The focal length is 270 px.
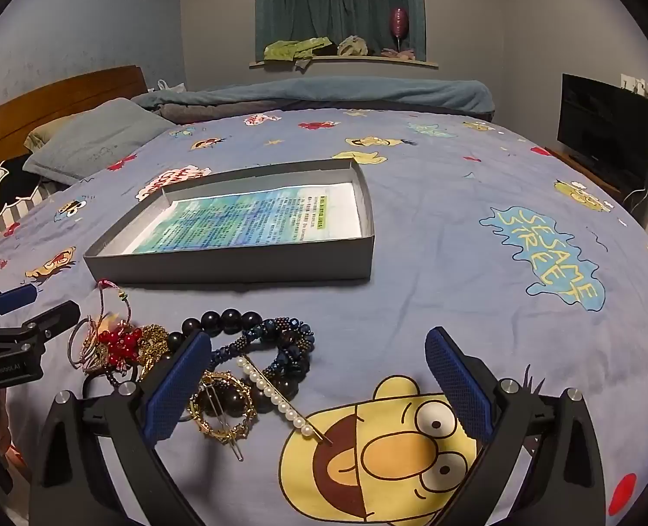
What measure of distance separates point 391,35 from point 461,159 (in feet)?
8.62

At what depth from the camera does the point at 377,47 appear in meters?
2.01

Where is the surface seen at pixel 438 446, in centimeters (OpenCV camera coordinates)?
(5.8, 9.2, 10.1)

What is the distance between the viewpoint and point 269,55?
1.70 metres

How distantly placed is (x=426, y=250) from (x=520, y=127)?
2.19m

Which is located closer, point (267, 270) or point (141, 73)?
point (267, 270)

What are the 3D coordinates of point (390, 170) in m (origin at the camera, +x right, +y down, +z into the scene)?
(0.102, -0.142, 0.382)

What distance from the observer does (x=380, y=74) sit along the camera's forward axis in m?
1.81

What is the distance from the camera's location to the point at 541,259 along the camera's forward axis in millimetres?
199

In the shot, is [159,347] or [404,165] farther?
[404,165]

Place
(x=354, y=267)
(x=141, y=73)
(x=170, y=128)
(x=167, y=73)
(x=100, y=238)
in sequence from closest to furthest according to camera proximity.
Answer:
(x=354, y=267)
(x=100, y=238)
(x=170, y=128)
(x=141, y=73)
(x=167, y=73)

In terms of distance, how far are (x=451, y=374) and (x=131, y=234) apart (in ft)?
1.21

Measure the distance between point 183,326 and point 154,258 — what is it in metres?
0.07

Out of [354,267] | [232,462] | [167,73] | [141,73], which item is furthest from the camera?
[167,73]

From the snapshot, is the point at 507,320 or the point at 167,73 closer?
the point at 507,320

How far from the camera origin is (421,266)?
0.20 metres

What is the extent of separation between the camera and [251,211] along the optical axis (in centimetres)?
30.5

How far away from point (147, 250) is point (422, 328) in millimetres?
290

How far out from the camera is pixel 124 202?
0.40m

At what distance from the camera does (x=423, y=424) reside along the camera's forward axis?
0.369ft

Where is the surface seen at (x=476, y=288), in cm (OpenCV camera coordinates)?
(11.6, 2.0, 17.8)

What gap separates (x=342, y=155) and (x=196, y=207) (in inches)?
10.90

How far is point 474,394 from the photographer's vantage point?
0.07m
